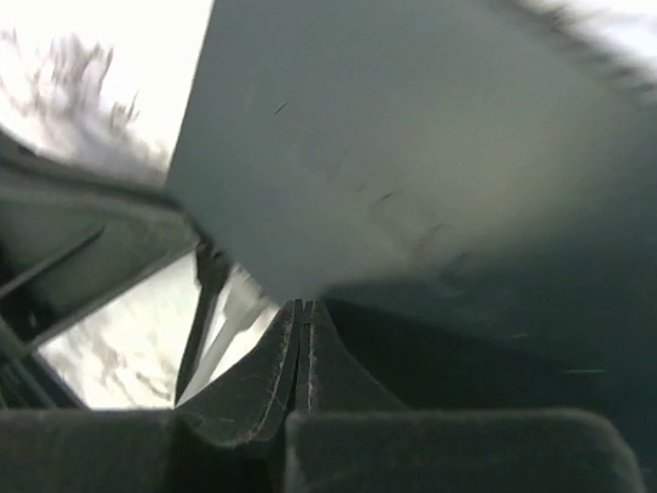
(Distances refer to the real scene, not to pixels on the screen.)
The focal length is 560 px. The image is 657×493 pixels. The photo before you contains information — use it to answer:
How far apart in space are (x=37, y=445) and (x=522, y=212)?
9.2cm

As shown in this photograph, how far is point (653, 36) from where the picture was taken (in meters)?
0.107

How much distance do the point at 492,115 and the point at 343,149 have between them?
3.7cm

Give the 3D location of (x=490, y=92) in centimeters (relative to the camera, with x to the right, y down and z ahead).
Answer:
(3.0, -2.9, 10.4)

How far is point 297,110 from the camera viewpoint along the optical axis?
137 millimetres

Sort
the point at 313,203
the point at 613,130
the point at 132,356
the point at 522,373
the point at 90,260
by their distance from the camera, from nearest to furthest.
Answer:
the point at 613,130, the point at 522,373, the point at 313,203, the point at 90,260, the point at 132,356

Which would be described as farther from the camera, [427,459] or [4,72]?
[4,72]

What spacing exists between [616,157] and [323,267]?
75 mm

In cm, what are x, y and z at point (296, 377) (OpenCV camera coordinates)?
(-0.5, 2.2, 9.4)

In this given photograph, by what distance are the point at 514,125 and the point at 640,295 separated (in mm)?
37

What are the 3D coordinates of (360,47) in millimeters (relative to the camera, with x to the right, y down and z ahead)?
(7, -43, 120)

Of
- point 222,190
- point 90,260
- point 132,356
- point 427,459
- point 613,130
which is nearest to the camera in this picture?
point 427,459

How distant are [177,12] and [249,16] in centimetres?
7.1

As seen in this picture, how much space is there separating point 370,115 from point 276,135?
0.031 metres

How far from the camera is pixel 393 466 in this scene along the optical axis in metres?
0.032

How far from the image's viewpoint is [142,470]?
32 millimetres

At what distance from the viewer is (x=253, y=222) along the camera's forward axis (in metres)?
0.159

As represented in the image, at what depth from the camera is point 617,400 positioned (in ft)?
0.340

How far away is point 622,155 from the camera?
0.302 feet

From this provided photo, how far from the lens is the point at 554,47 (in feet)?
0.313

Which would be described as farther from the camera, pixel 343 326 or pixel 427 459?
pixel 343 326

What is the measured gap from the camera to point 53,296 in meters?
0.209

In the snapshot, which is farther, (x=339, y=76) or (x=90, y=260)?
(x=90, y=260)
